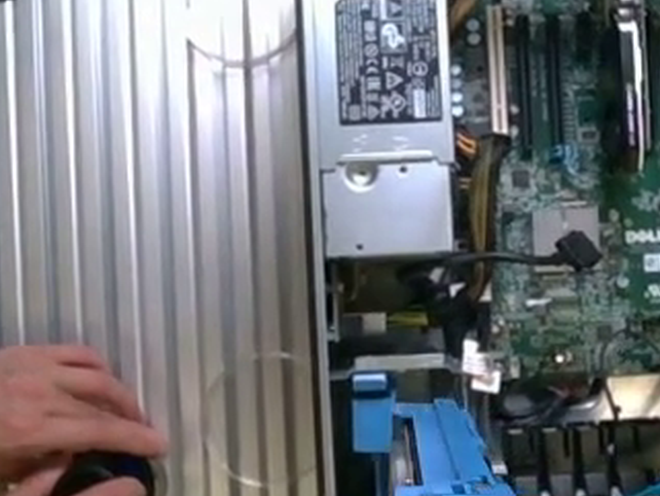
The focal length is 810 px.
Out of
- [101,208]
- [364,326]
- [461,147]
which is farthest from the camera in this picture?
[101,208]

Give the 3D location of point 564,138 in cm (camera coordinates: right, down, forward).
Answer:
(15.7, -7.3, 53.3)

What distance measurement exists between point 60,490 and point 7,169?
22.7 centimetres

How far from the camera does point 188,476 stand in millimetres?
571

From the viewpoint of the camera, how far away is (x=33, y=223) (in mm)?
588

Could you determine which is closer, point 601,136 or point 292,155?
point 601,136

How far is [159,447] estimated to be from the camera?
0.55 meters

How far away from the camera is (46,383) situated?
0.52 m

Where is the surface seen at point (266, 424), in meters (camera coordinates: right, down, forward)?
(-0.044, 0.124, 0.569)

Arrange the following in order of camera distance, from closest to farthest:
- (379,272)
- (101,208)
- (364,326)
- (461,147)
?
(364,326), (461,147), (379,272), (101,208)

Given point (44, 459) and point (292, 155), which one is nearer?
point (44, 459)

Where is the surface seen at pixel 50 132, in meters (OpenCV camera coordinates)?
(-0.196, -0.081, 0.590)

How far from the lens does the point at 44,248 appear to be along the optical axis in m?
0.59

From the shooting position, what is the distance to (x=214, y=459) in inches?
22.47

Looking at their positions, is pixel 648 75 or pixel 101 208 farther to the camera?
pixel 101 208

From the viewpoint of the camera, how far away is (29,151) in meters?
0.59

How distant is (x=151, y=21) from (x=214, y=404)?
0.896 ft

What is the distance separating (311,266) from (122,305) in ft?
0.76

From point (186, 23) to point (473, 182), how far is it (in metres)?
0.25

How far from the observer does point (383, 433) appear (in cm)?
40.6

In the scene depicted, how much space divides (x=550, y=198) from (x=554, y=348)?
0.10 metres

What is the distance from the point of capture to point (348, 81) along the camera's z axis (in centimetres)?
40.0

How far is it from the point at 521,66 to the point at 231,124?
20.5 cm
